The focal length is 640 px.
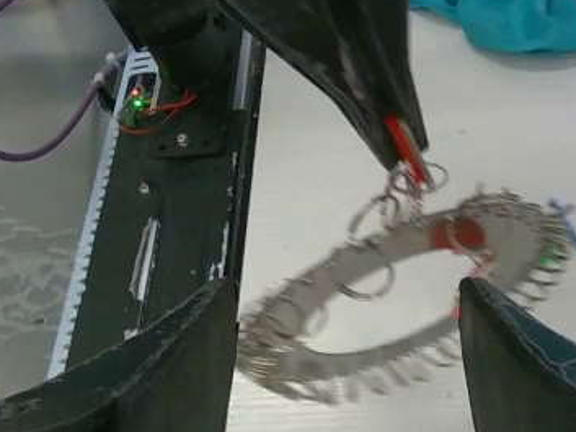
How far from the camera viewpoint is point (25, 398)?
84 millimetres

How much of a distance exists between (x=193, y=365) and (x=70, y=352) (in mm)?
420

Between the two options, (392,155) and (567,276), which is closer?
(392,155)

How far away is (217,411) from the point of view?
0.411ft

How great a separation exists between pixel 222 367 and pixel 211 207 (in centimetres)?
40.5

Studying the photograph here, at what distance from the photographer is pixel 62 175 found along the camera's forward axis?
588mm

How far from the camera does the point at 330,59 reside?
0.509ft

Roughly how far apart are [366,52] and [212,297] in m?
0.073

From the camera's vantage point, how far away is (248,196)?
1.749ft

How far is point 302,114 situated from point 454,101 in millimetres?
131

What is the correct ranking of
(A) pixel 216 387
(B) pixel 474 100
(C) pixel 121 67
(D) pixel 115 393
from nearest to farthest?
(D) pixel 115 393 → (A) pixel 216 387 → (B) pixel 474 100 → (C) pixel 121 67

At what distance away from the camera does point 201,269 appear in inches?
19.81

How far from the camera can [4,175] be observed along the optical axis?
23.82 inches

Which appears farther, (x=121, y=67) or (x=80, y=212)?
(x=121, y=67)

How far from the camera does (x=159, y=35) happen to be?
512 mm

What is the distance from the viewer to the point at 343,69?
15.9 cm

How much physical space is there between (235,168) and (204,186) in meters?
0.030

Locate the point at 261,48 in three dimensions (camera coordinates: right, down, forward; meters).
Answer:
(-0.024, -0.160, 0.615)

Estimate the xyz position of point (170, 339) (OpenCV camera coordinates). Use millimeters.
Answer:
(-19, 20, 105)

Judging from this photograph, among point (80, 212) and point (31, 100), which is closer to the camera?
point (80, 212)

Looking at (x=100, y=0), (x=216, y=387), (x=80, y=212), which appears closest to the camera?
(x=216, y=387)

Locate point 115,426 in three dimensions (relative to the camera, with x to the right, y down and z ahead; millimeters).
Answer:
(-19, 24, 73)

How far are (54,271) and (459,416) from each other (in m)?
0.337
